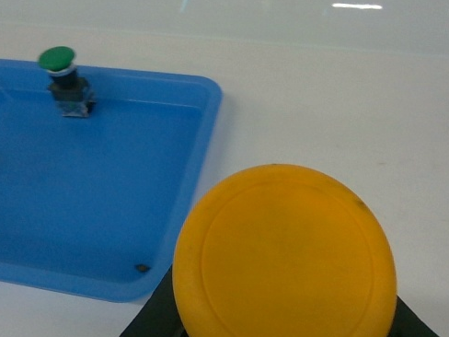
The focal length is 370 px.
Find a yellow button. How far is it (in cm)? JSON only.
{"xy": [284, 261], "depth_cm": 6.4}
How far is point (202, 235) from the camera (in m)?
0.065
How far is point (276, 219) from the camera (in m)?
0.067
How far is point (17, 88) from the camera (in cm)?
46.6
